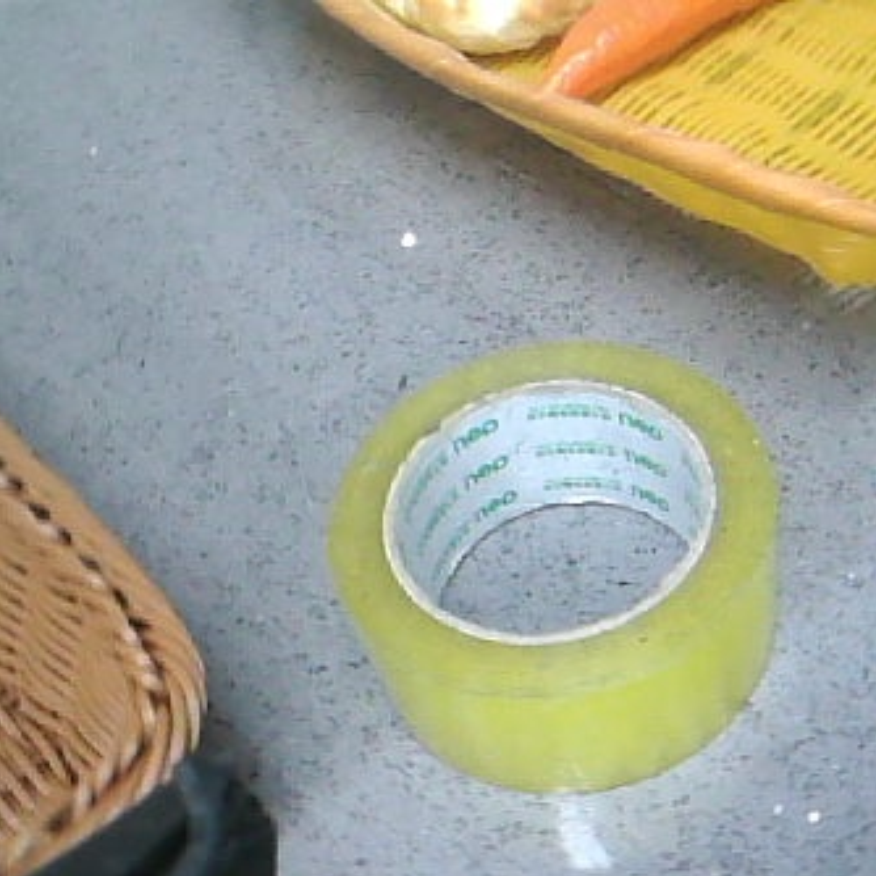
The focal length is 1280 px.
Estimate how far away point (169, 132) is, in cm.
50.2
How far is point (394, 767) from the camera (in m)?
0.331
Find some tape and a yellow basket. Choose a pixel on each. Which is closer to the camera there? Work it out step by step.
Tape: at (594, 706), depth ~ 28.8 cm
Yellow basket: at (851, 132), depth ~ 44.0 cm
Comparison: 28.8 < 44.0
Closer: tape
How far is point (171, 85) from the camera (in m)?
0.521
